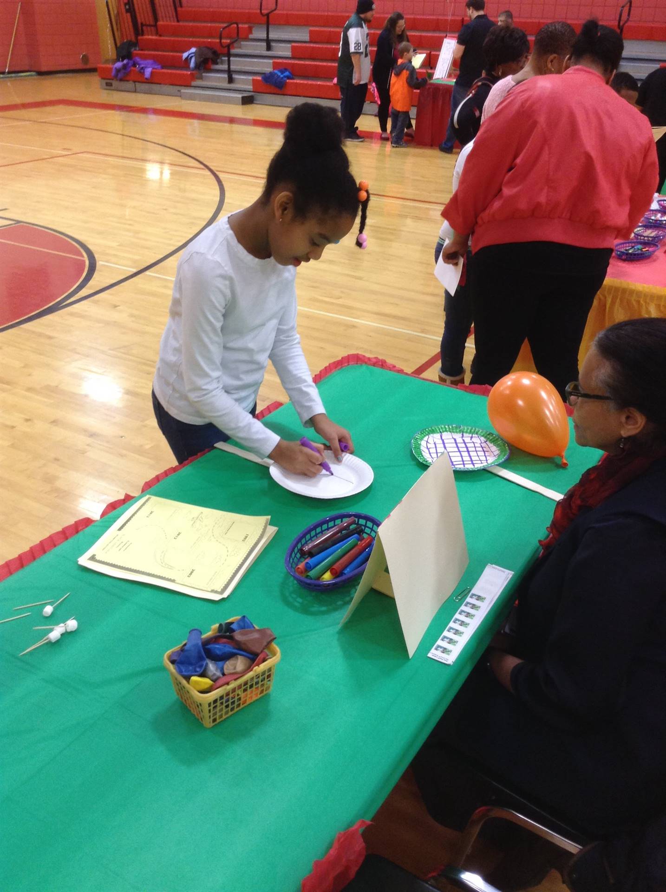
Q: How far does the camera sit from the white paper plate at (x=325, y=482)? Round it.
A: Roughly 186 centimeters.
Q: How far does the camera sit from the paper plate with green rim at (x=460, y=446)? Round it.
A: Roughly 201 centimeters.
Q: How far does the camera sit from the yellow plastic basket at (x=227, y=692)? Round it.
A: Roughly 136 centimeters.
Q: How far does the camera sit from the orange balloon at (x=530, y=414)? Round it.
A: Roughly 196 centimeters.
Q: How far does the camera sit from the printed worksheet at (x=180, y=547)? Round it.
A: Roughly 168 centimeters.
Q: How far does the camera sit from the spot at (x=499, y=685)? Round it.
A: Roughly 168 centimeters.
